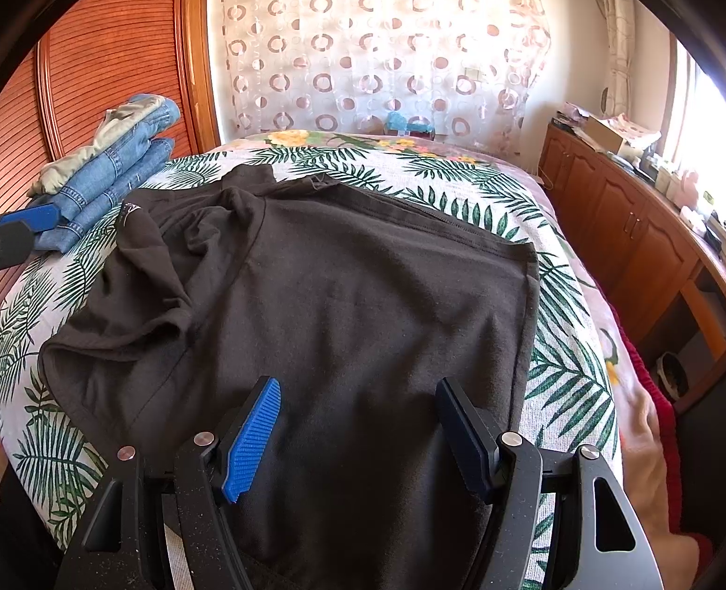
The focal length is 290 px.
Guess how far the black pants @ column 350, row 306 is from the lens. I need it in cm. In this image, the depth of the black pants @ column 350, row 306 is roughly 15.4 cm.
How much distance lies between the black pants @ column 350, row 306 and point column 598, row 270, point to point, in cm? The segment joining the black pants @ column 350, row 306 and point column 598, row 270 has a length of 144.1 cm.
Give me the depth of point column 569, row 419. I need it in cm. The depth of point column 569, row 419 is 10.7 cm.
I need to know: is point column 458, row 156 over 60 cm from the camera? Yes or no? Yes
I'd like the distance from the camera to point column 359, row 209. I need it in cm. From where the picture was taken, point column 359, row 209 is about 22.1 cm away.
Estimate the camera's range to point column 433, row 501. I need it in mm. In camera coordinates, point column 433, row 501 has a depth of 85 mm.
